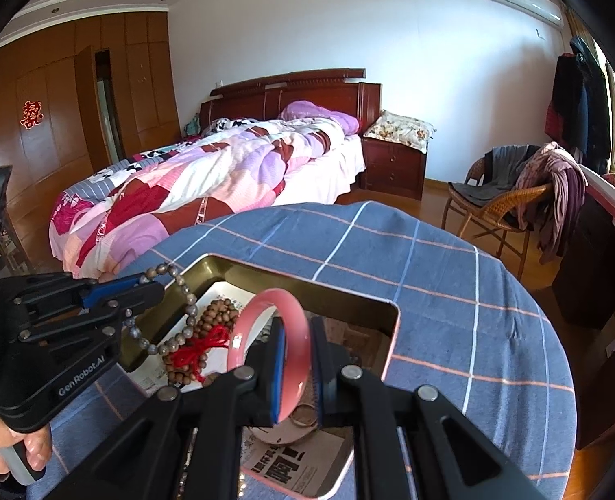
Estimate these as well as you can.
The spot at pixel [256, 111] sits 2232 millimetres from the camera.
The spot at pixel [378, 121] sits 1792 millimetres from the camera.
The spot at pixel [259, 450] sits 127 millimetres from the camera.
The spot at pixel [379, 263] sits 292 millimetres from the camera.
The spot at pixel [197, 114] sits 2641 millimetres from the camera.
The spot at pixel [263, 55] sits 2032 millimetres from the camera.
